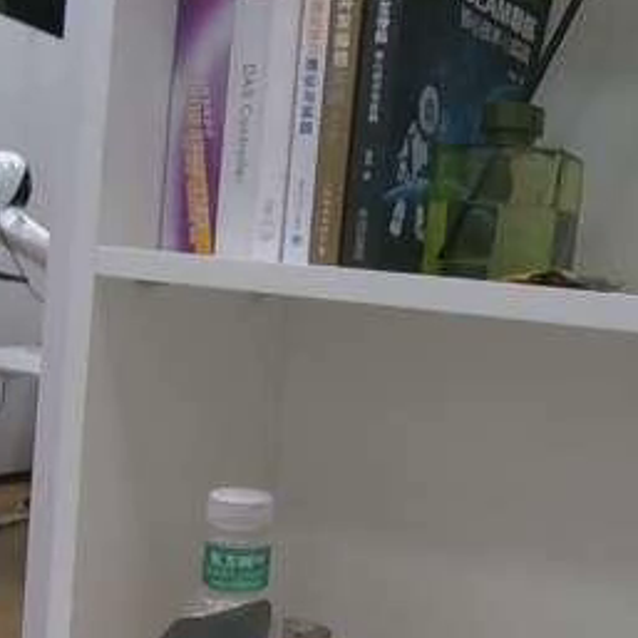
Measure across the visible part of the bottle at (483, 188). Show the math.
True span ~ 9.7 cm
Edges: (431, 185), (582, 196)
Apparent span = sqrt((582 - 431)**2 + (196 - 185)**2) = 151 px
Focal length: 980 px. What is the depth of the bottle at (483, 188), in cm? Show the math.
Depth = focal length * true span / apparent span = 980 * 9.7 / 151 = 63.0 cm
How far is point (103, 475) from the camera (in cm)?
62.0
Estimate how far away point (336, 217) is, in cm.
59.1
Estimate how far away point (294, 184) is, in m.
0.600
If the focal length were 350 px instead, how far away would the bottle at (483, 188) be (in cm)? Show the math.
Depth = focal length * true span / apparent span = 350 * 9.7 / 151 = 22.5 cm
